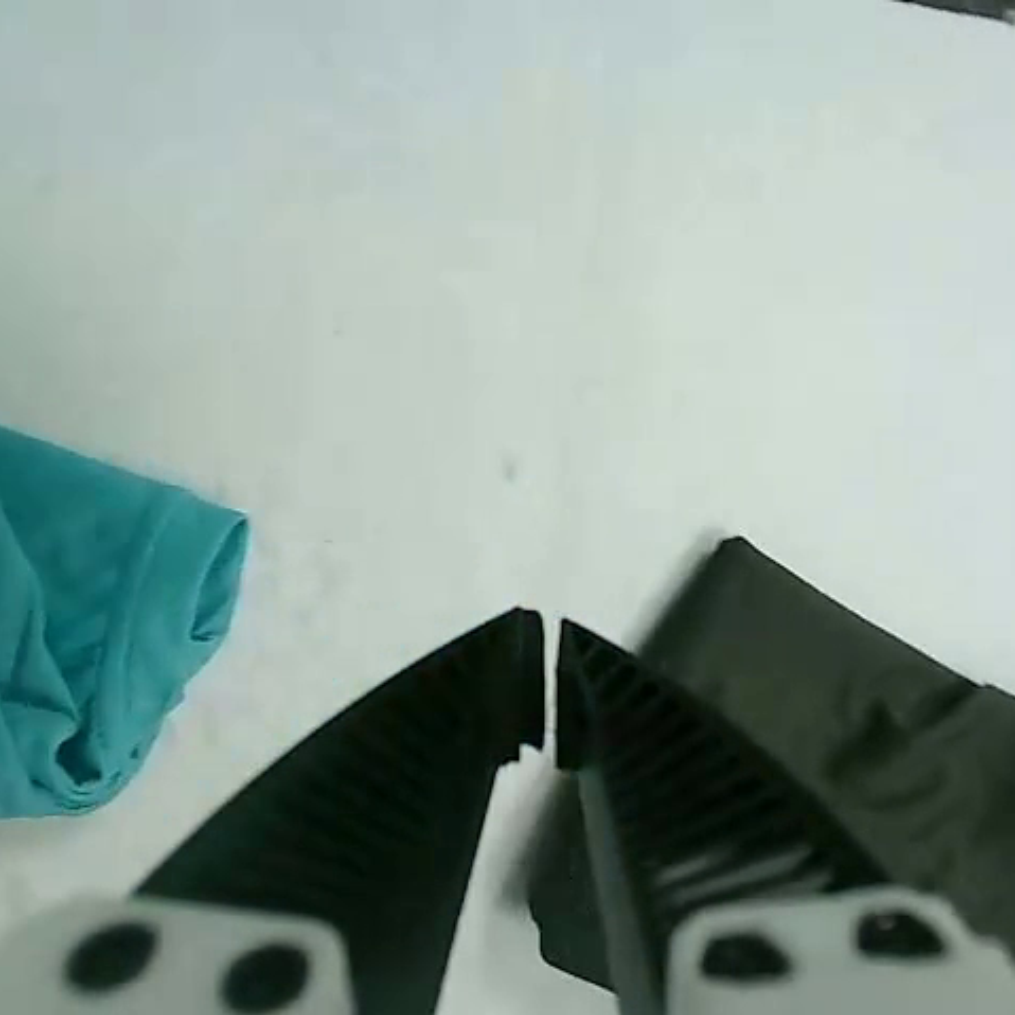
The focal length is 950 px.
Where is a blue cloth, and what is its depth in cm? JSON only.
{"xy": [64, 583], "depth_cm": 28.6}
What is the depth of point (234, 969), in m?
0.071
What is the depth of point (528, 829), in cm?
31.5
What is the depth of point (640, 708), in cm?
11.5
